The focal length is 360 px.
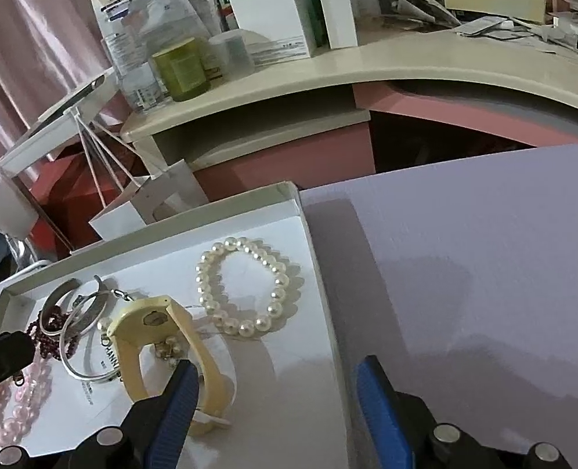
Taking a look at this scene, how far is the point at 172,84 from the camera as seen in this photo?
21.09 inches

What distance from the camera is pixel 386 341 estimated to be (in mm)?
169

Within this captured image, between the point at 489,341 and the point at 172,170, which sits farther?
the point at 172,170

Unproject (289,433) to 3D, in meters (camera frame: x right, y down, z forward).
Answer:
(0.001, 0.091, 0.147)

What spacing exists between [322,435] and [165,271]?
161mm

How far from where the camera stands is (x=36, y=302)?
0.27 metres

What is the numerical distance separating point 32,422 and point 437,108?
1.936 ft

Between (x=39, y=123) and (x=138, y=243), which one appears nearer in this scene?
(x=138, y=243)

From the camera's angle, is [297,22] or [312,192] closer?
[312,192]

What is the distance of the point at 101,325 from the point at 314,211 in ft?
0.57

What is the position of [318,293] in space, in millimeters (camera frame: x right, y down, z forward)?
(17, 33, 199)

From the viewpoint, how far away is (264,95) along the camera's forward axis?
0.51m

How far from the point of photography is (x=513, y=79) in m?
0.38

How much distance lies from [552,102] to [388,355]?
0.49 m

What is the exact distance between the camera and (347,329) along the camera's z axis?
0.18 metres

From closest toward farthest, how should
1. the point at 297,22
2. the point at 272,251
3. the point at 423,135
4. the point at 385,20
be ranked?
1. the point at 272,251
2. the point at 297,22
3. the point at 385,20
4. the point at 423,135

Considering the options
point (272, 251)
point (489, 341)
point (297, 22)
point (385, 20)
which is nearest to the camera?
point (489, 341)

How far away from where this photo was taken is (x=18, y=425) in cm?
17.5

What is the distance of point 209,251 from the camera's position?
241 mm

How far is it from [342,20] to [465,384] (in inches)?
22.85

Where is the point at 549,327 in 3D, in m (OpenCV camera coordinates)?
(0.136, 0.043, 0.145)

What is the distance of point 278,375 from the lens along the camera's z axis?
0.17 m

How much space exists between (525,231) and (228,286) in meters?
0.19
